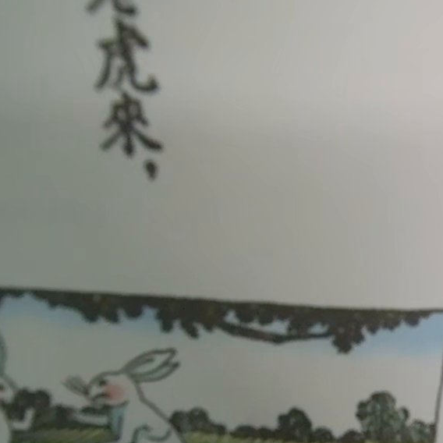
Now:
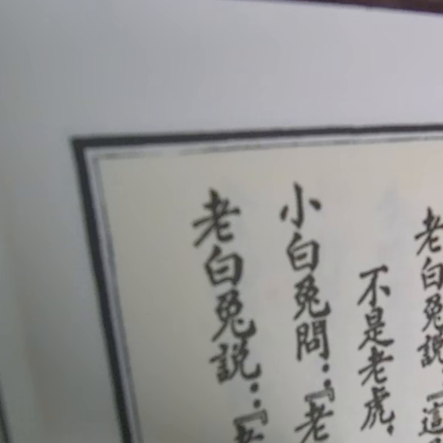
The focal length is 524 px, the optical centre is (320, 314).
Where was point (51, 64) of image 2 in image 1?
out of view
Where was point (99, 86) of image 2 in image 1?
out of view
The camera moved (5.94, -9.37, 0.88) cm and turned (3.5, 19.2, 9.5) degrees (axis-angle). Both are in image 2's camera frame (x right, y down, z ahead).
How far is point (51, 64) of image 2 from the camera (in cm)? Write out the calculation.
In image 1: out of view, so can't triangulate
Depth ≈ 7.0 cm
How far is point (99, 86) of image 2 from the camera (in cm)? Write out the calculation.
In image 1: out of view, so can't triangulate
Depth ≈ 7.3 cm
